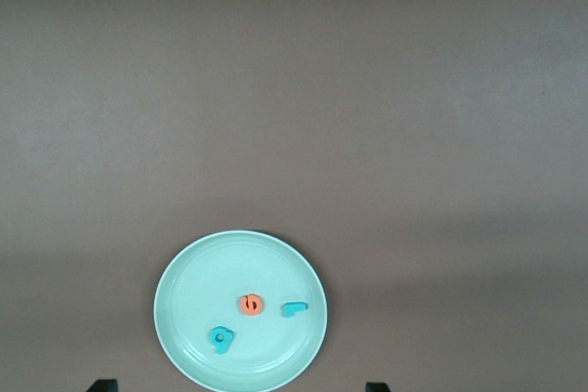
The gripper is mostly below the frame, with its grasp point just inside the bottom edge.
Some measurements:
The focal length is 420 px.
> Where is the green plate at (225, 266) left-right relative to the gripper fingers, and how far (cm)?
left by 4
> how far forward along the approach axis is the green plate relative to the finger tips
In cm, please.
32
